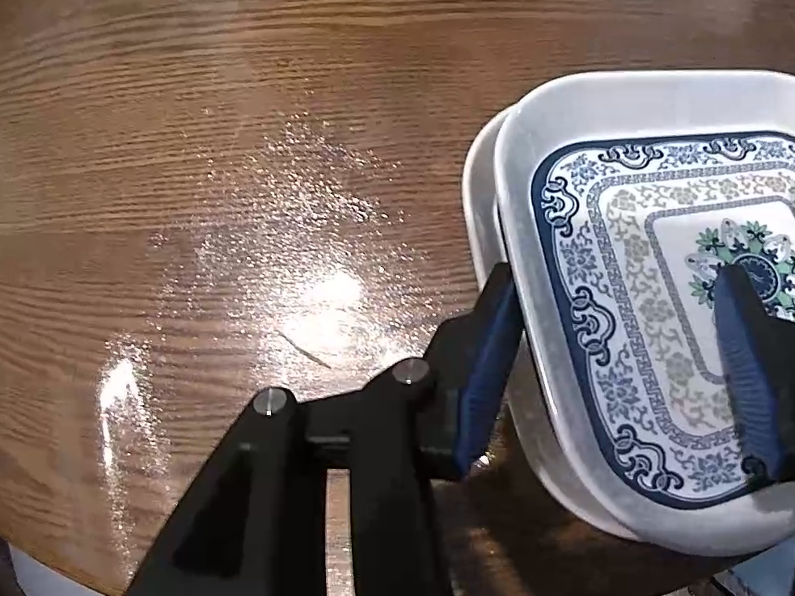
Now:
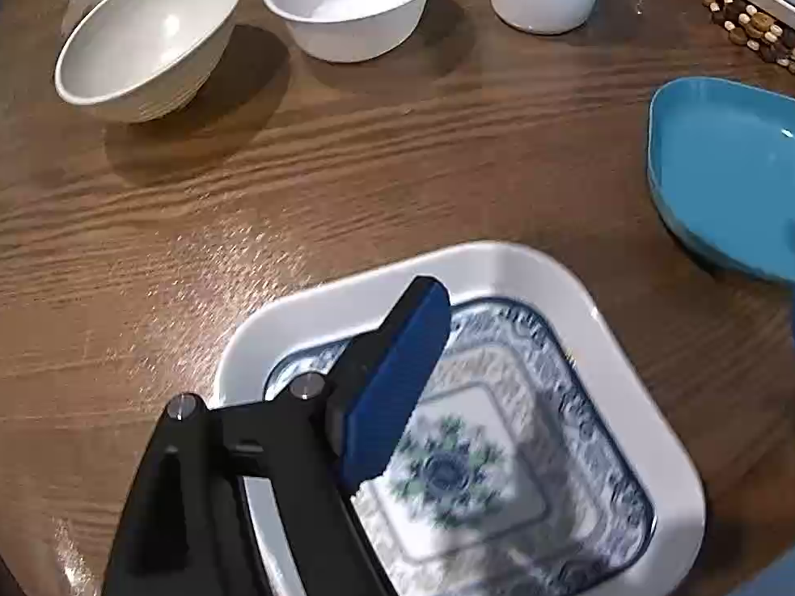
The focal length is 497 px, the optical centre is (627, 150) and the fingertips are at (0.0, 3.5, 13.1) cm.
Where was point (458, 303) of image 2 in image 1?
[748, 131]
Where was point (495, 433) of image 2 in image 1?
out of view
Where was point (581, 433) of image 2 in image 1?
out of view
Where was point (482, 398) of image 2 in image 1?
[784, 211]
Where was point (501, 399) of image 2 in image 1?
out of view
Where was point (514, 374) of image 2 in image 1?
out of view
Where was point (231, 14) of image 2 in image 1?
out of view
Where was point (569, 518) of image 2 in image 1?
out of view
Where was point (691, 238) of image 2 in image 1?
out of view
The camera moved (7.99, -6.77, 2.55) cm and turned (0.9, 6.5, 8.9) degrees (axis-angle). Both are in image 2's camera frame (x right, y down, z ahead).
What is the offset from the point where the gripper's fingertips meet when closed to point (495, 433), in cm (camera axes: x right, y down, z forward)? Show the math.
Same point in image 1: out of view, so can't triangulate
Depth by eye ≈ 14.9 cm
Right of the camera ≈ -4.6 cm
Down from the camera ≈ 9.9 cm
Offset = (right, down, depth) − fingertips = (-4.6, 9.9, 14.9) − (0.0, 3.5, 13.1) = (-4.6, 6.4, 1.8) cm
Between the fingers? no
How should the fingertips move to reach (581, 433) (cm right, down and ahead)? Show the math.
Same point in image 1: out of view, so can't triangulate
Depth by eye ≈ 15.7 cm
Right of the camera ≈ -1.7 cm
Down from the camera ≈ 10.2 cm
Offset = (right, down, depth) − fingertips = (-1.7, 10.2, 15.7) − (0.0, 3.5, 13.1) = (-1.7, 6.7, 2.6) cm
Between the fingers? no
